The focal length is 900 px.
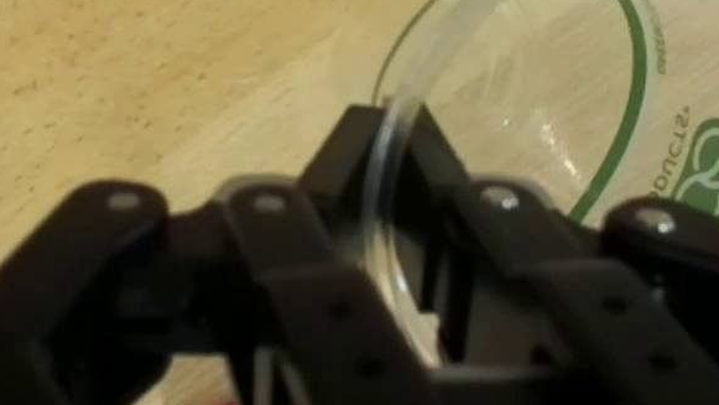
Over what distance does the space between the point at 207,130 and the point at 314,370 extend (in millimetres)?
223

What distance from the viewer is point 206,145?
1.006ft

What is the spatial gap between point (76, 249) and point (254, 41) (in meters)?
0.195

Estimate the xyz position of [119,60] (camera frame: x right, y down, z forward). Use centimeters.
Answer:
(-8.0, -4.7, 29.1)

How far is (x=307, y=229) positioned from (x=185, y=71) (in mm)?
186

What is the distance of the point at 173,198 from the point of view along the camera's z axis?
30.9cm

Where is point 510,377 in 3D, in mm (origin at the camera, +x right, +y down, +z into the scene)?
(16, 19, 103)

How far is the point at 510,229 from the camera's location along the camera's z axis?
5.06 inches

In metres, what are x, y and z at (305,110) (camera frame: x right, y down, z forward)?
(-0.019, -0.032, 0.311)

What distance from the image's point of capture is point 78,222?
12.1cm

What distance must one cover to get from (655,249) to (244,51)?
0.646ft

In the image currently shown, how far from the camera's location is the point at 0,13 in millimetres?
278

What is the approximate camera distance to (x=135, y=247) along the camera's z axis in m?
0.119

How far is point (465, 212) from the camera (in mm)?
133

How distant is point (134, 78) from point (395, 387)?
0.227m

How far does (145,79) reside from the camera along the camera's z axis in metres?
0.295

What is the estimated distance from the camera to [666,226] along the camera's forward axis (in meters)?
0.133
